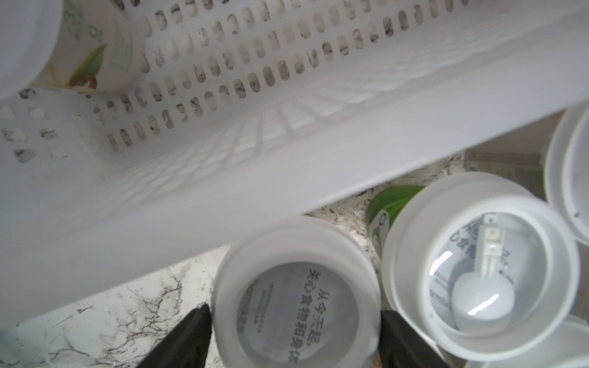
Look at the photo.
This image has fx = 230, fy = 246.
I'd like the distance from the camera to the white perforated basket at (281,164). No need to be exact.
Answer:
Depth: 5 cm.
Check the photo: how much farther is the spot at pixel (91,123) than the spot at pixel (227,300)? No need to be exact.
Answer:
The spot at pixel (91,123) sits 6 cm further back.
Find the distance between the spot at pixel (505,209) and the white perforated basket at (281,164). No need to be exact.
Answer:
approx 8 cm
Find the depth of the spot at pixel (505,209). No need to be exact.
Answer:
I'd say 8 cm.
